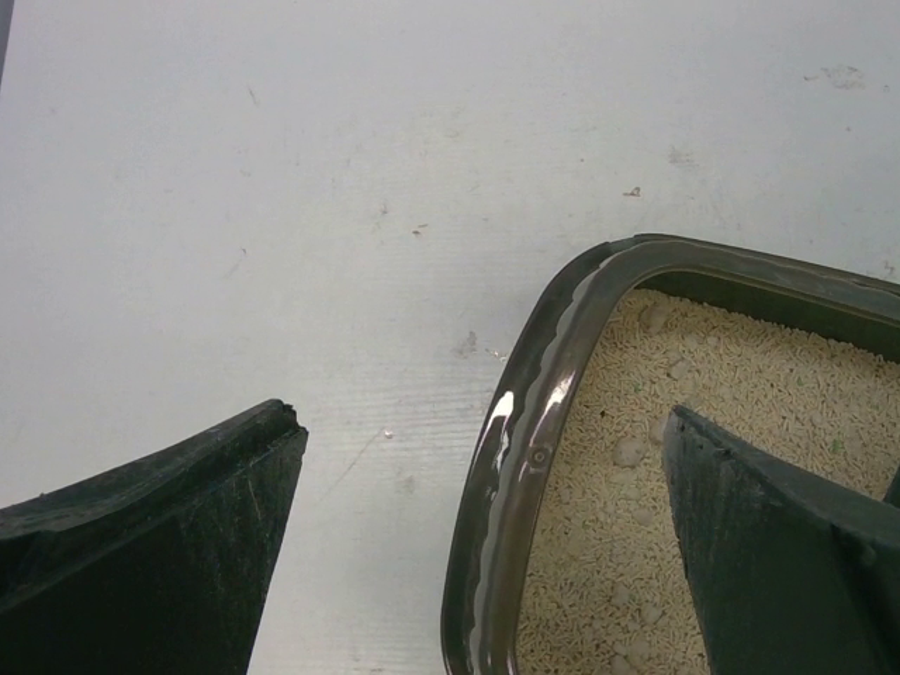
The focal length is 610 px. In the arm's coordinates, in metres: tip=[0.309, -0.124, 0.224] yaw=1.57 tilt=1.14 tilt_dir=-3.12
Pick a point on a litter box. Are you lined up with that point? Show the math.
Litter box: pixel (892, 319)
Going straight down, the gripper lands at: (500, 450)
Offset right in the image ≈ 0.169 m
Offset up in the image ≈ 0.057 m
Image right, in the arm's axes = (cos(yaw), sin(yaw)) = (cos(1.57), sin(1.57)) = (0.001, 1.000)
Image up, in the arm's axes = (-sin(yaw), cos(yaw)) = (-1.000, 0.001)
Move = offset right × image right + offset up × image up = 0.169 × (0.001, 1.000) + 0.057 × (-1.000, 0.001) = (-0.057, 0.169) m
New position = tip + move = (0.309, -0.124) + (-0.057, 0.169) = (0.252, 0.045) m
Distance to move = √((-0.057)² + 0.169²) = 0.178 m
Lined up (within 0.02 m)? 0.178 ≥ 0.02, so no
